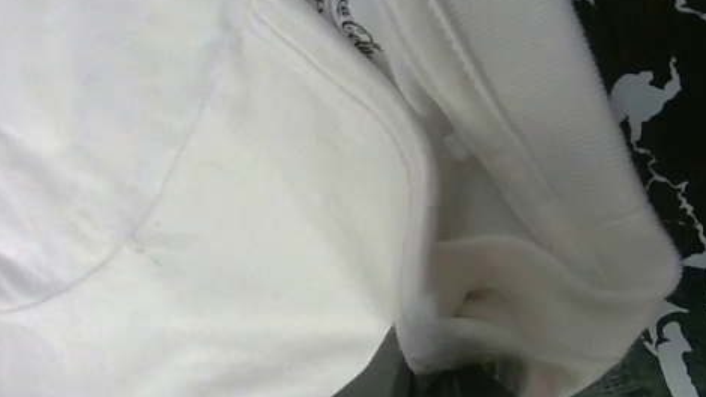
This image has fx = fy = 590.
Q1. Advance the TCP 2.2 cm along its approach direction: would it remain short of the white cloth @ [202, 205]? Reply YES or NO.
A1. YES

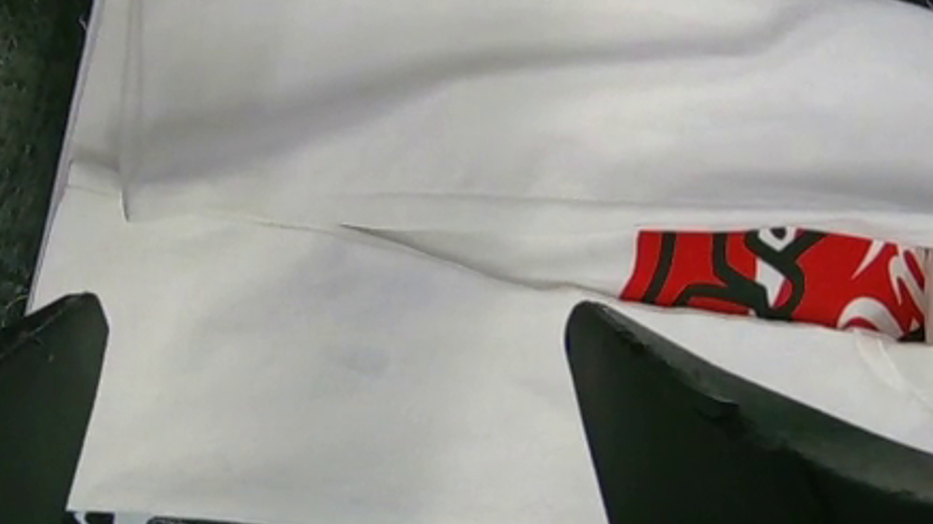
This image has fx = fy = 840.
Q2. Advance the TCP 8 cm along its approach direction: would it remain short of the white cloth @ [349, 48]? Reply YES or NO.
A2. YES

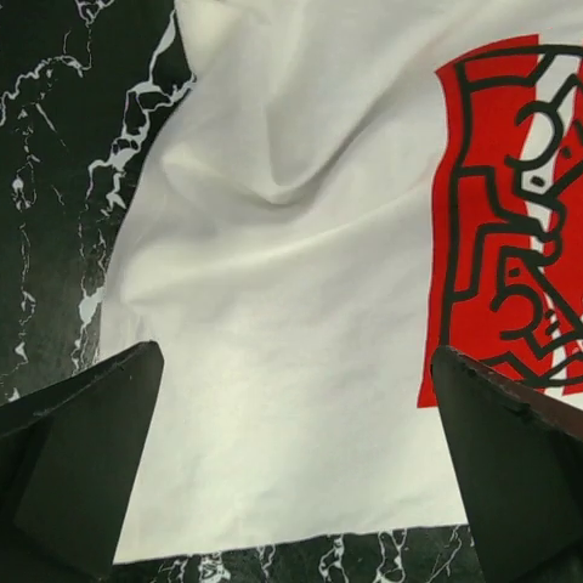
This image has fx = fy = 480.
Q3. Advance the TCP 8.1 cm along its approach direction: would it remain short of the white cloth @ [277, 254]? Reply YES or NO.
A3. YES

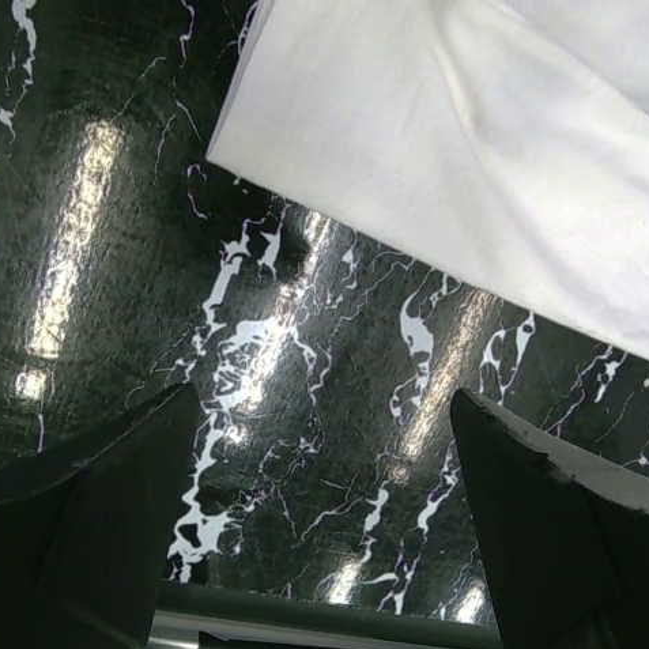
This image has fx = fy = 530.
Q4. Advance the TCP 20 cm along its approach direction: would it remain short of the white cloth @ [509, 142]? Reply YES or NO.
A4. NO

